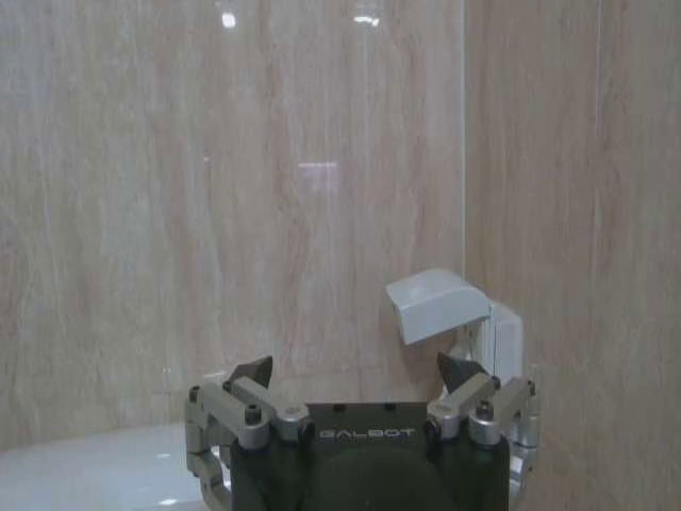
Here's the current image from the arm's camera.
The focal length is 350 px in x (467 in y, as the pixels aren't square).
The z-distance from the camera to the spot at pixel (x=497, y=131) is 44 centimetres.
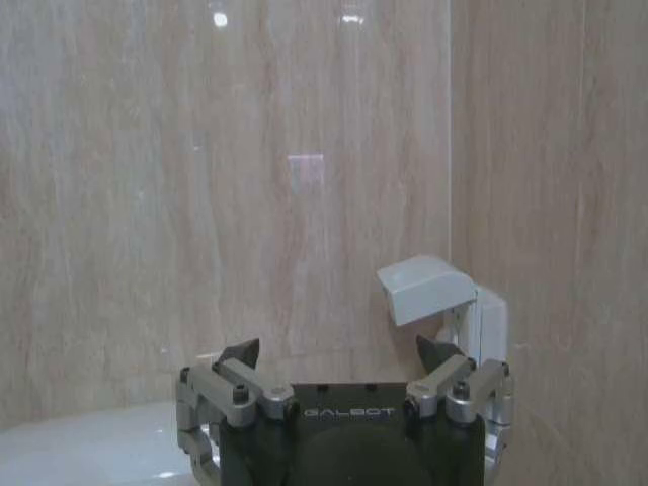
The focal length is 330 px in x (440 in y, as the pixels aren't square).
The z-distance from the camera to the spot at pixel (x=135, y=176) is 45 centimetres.
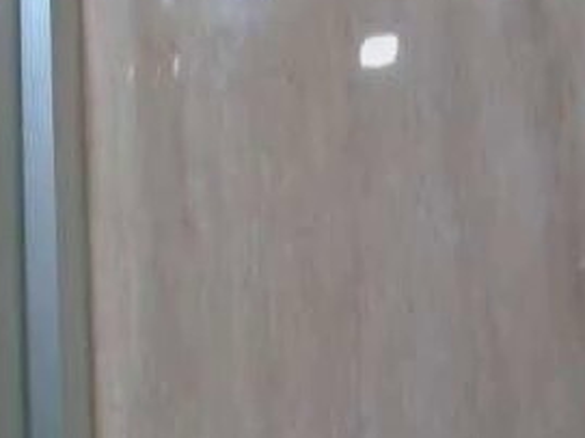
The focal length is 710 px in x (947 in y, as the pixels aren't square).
The z-distance from the camera to the spot at pixel (x=128, y=225) is 35 centimetres.
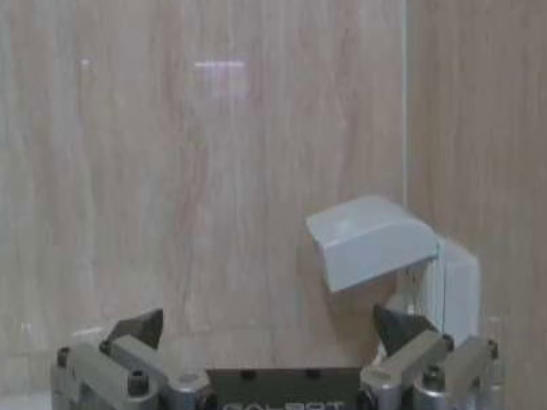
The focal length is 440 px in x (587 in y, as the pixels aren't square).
The z-distance from the camera to the spot at pixel (x=170, y=116) is 44 centimetres.
